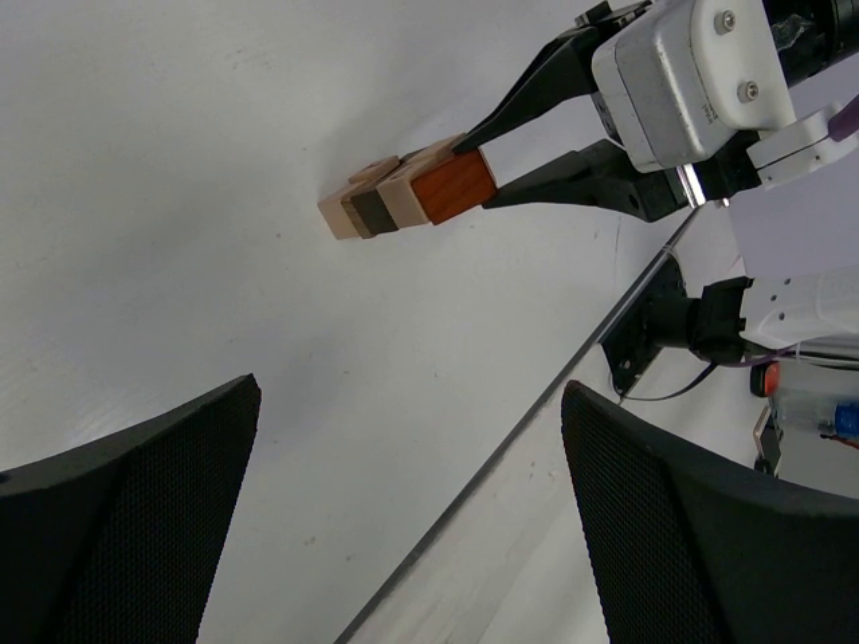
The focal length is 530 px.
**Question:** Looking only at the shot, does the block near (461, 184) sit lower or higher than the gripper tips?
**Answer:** higher

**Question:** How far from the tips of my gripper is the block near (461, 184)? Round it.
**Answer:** 18 cm

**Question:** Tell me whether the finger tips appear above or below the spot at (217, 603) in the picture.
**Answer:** above

